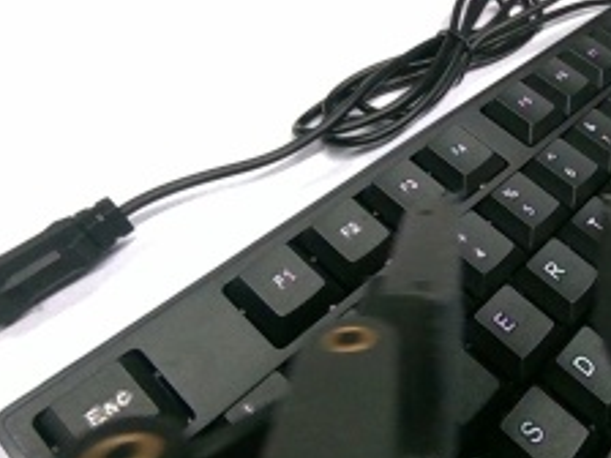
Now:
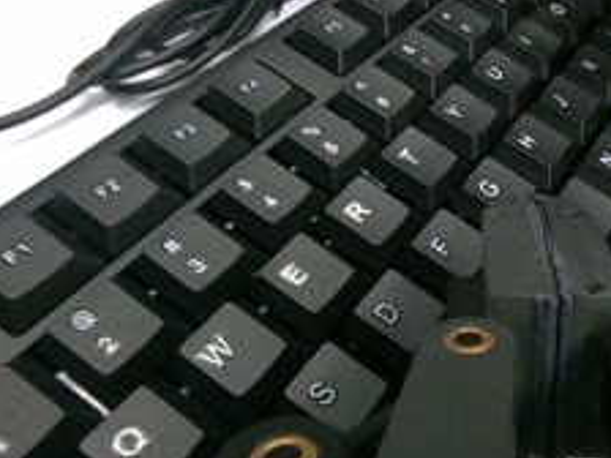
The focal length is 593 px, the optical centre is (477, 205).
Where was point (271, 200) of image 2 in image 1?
[481, 253]
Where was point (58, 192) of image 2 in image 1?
[310, 228]
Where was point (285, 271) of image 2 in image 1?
[495, 317]
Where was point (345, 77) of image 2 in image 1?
[534, 147]
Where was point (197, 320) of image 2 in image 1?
hidden
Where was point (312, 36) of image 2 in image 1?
[506, 108]
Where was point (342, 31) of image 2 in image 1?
[533, 106]
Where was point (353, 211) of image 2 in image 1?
[550, 269]
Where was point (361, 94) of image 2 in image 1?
[551, 163]
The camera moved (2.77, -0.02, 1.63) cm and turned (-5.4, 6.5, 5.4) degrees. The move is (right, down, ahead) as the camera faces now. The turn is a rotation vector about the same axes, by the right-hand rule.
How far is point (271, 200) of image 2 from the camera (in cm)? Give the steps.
Same point in image 1: (481, 253)
Lens distortion: small
Corrected for the turn = (481, 253) rotated by (5.4, -6.5, -5.4) degrees = (416, 200)
Shift in x = 416 - 271 = 145 px
Pixels from centre = 416 - 477 = -61 px
Depth = (focal length * move right - pixels from centre * move ahead) / shift = (593 * 2.77 - (-61) * 1.63) / 145 = (1642.61 - (-99.43)) / 145 = 1742.04 / 145 = 12.0 cm
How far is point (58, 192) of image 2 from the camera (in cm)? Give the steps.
Same point in image 1: (310, 228)
Lens distortion: small
Corrected for the turn = (310, 228) rotated by (5.4, -6.5, -5.4) degrees = (235, 191)
Shift in x = 235 - 58 = 177 px
Pixels from centre = 235 - 477 = -242 px
Depth = (focal length * move right - pixels from centre * move ahead) / shift = (593 * 2.77 - (-242) * 1.63) / 177 = (1642.61 - (-394.46)) / 177 = 2037.07 / 177 = 11.5 cm
